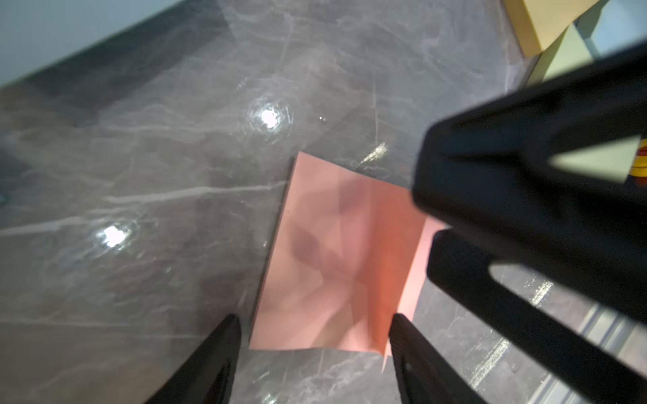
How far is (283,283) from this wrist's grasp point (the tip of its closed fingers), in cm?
2.2

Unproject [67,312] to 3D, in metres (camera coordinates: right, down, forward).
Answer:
(-0.088, 0.038, 0.079)

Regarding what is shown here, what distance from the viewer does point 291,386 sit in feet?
0.354

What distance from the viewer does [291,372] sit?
0.352ft

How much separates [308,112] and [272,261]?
64 millimetres

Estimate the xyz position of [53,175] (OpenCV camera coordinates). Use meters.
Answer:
(-0.088, -0.007, 0.076)

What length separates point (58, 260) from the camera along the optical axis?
78mm

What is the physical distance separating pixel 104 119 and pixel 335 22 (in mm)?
99

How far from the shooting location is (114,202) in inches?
3.21

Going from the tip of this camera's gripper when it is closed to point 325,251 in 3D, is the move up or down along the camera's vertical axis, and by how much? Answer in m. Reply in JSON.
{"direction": "up", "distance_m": 0.027}

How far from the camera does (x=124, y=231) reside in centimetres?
8.3

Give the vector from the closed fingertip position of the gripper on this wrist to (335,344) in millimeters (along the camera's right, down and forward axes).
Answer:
(10, 17, 16)

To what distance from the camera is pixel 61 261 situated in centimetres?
7.8

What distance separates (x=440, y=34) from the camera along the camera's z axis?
0.120 metres

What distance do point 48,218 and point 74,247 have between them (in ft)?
0.039

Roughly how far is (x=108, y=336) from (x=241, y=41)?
0.385 feet

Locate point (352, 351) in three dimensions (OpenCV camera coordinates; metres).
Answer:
(0.019, 0.075, 0.117)

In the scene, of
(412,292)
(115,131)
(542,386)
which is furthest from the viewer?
(542,386)

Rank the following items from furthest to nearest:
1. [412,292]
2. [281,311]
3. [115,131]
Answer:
[412,292] > [281,311] > [115,131]

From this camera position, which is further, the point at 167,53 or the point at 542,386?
the point at 542,386

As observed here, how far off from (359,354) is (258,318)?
59 millimetres

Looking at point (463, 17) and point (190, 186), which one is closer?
point (190, 186)

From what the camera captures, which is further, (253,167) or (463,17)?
(463,17)

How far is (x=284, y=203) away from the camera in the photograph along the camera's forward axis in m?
0.100

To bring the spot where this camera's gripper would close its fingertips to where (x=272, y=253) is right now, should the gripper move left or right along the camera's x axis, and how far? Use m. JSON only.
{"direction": "left", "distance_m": 0.019}

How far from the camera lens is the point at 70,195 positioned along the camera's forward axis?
3.05 inches
